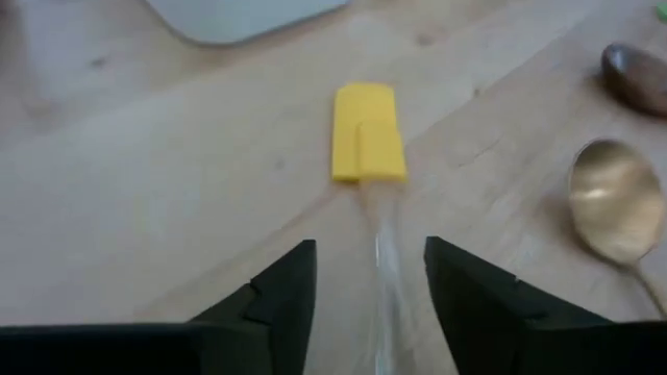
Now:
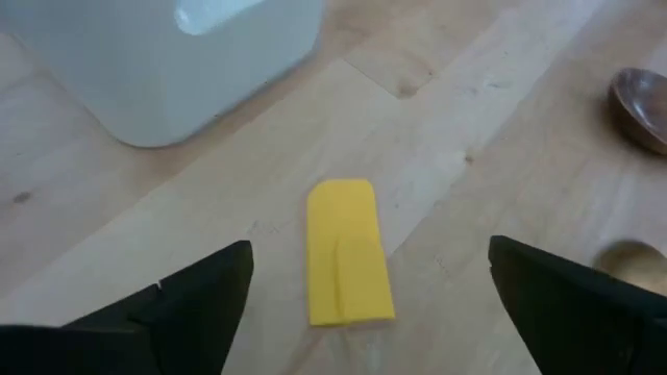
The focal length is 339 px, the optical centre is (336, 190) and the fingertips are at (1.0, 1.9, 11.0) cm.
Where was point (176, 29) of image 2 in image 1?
out of view
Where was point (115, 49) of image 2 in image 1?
out of view
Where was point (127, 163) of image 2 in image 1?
[185, 50]
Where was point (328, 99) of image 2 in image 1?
[358, 35]
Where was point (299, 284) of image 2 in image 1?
[325, 152]
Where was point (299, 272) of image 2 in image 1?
[325, 144]
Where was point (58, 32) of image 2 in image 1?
out of view
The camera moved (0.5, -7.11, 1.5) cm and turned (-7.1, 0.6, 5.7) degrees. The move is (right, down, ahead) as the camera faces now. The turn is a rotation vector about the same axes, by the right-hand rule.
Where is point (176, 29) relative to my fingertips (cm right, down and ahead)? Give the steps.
In image 1: out of view, so can't triangulate
Depth by eye ≈ 11.2 cm
Right of the camera = (x − centre x) × depth / focal length = (176 − 336) × 11.2 / 339 = -5.3 cm
Down from the camera = (y − centre y) × depth / focal length = (29 − 190) × 11.2 / 339 = -5.3 cm
From the fingertips = (right, down, depth) − fingertips = (-5.3, -5.3, 11.2) − (1.0, 1.9, 11.0) = (-6.3, -7.2, 0.2) cm
Is that point where the fingertips would close? no
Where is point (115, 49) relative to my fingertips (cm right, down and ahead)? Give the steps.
In image 1: out of view, so can't triangulate
Depth by eye ≈ 10.2 cm
Right of the camera ≈ -6.8 cm
Down from the camera ≈ -4.3 cm
From the fingertips = (right, down, depth) − fingertips = (-6.8, -4.3, 10.2) − (1.0, 1.9, 11.0) = (-7.8, -6.2, -0.8) cm
Is that point where the fingertips would close? no
